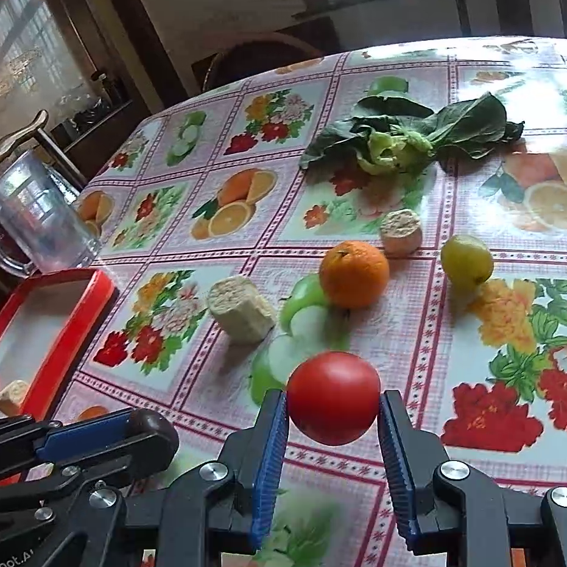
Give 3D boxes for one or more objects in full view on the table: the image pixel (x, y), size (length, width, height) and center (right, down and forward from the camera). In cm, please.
1. orange fruit: [352, 274], [3.4, 2.4, 2.8], [3.6, -0.2, 18.6] cm

